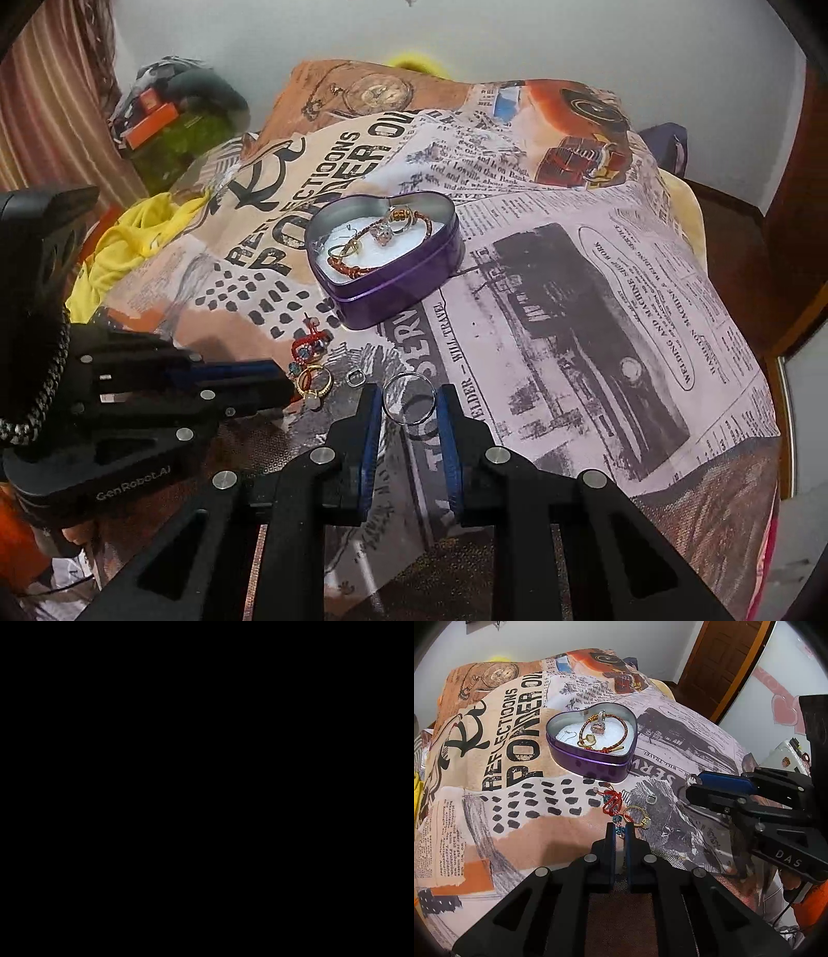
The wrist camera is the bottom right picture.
- How far back from the lens is pixel [604, 744] in m?
- 0.155 meters
- Is pixel [736, 821] located more distant from the camera compared to pixel [587, 768]? Yes or no?
- No
- pixel [703, 814] or pixel [642, 766] nearer to camera
- Pixel [703, 814]
- Give the depth of pixel [739, 837] relative to the camera. Answer in m.
- 0.127 meters
- i need the depth for pixel [720, 680]
Answer in m.
- 1.198 meters
